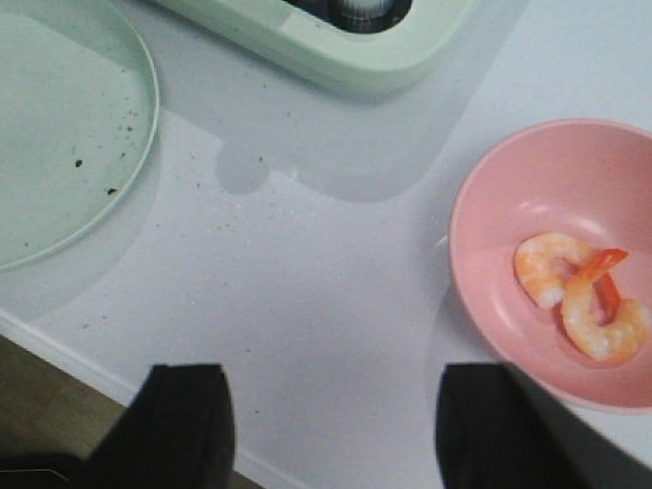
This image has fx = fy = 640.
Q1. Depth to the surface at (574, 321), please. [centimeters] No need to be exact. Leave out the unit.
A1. 30

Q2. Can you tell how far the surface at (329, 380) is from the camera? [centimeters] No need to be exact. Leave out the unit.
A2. 31

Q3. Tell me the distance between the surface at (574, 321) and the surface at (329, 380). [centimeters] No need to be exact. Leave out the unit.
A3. 12

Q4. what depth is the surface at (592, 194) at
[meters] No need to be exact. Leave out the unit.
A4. 0.32

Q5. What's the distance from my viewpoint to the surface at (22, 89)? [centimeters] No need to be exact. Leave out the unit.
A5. 36

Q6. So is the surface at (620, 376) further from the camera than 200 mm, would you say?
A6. yep

